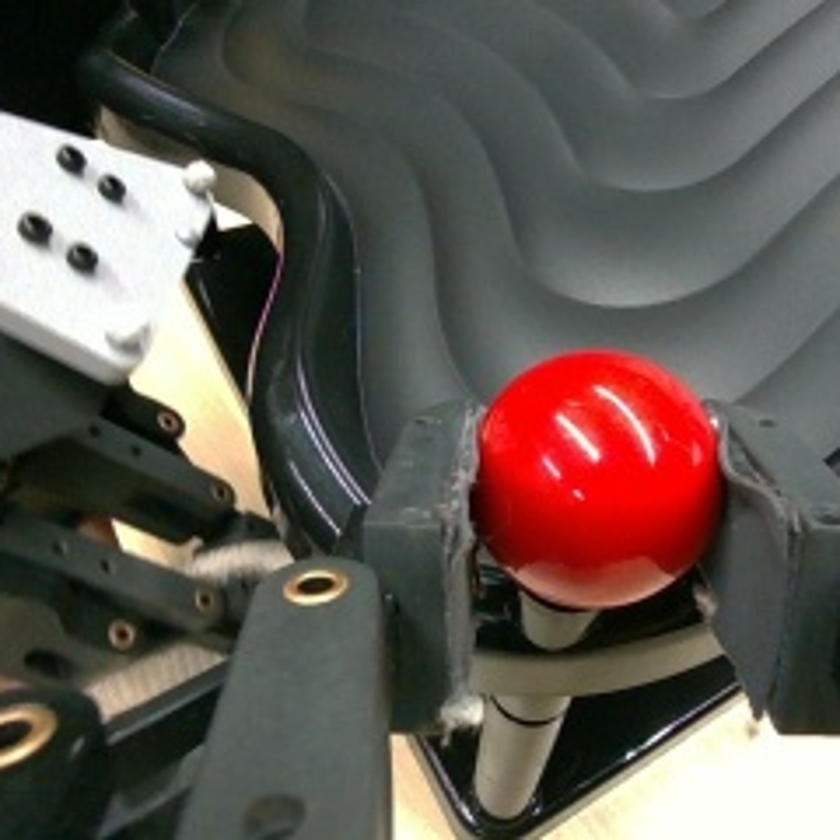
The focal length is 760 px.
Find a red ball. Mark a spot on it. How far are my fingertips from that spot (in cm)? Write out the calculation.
Where the fingertips would meet: at (580, 478), depth ≈ 11.2 cm
Red ball: at (596, 481), depth ≈ 8.8 cm
Forward = object depth - fingertip depth = 8.8 - 11.2 = -2.4 cm
Right of the fingertips ≈ 0.0 cm
Down from the fingertips ≈ -0.1 cm
Distance = √(forward² + right² + down²) = √((-2.4)² + 0.0² + (-0.1)²) = 2.4 cm
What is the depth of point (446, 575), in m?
0.07
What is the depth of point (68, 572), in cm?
14.1
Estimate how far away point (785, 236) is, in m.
0.15
